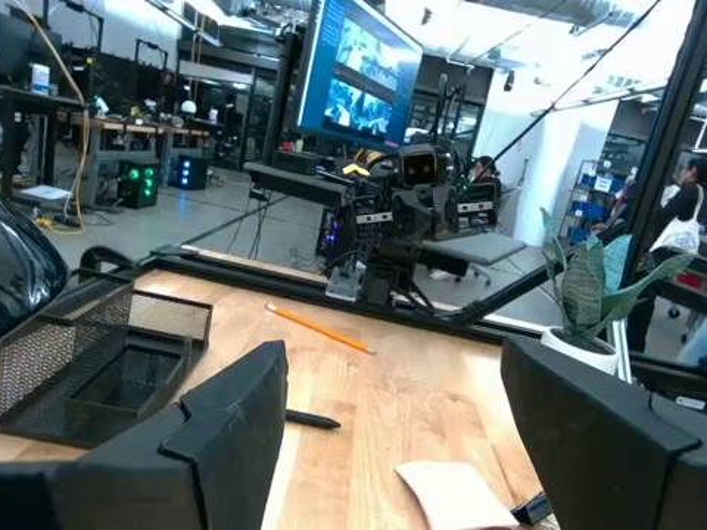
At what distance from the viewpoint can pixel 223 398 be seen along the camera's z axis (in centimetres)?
7.5

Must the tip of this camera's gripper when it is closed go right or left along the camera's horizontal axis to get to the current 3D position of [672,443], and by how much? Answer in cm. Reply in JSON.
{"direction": "right", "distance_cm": 3.2}

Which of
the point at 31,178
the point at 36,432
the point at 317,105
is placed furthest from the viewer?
the point at 31,178

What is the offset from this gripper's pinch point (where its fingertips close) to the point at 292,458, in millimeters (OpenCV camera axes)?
(-59, 139, 278)

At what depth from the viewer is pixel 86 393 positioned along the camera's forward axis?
14.91 inches

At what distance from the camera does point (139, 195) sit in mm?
4697

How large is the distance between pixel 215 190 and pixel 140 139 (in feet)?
3.195

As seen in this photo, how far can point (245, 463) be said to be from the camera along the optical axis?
0.247ft

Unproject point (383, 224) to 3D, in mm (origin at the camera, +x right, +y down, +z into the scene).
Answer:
(39, -52, 621)

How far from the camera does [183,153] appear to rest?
520.0 cm

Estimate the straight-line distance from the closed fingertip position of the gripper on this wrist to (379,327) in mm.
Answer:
625

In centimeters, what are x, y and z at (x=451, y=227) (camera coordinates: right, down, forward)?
(12.1, -4.6, 59.4)

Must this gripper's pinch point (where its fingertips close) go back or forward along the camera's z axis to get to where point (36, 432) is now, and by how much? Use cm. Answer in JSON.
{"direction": "forward", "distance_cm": 22.8}

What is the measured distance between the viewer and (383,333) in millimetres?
712

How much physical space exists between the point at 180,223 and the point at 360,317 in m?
4.093

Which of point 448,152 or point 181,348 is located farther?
point 448,152

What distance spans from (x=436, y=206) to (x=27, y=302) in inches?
20.06

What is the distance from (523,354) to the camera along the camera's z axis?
9.7 centimetres

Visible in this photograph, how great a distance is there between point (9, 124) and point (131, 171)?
1.106 meters

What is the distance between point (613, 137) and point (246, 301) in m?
4.847

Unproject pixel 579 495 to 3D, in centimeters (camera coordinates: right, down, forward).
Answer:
(3.7, 3.8, 7.8)

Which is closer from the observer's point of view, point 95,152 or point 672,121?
point 672,121

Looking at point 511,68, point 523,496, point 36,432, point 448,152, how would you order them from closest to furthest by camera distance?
1. point 36,432
2. point 523,496
3. point 448,152
4. point 511,68

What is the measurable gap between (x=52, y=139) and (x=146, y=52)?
1437 mm

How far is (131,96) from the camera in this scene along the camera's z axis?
15.266ft

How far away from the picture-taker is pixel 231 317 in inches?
25.34

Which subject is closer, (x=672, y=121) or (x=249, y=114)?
(x=672, y=121)
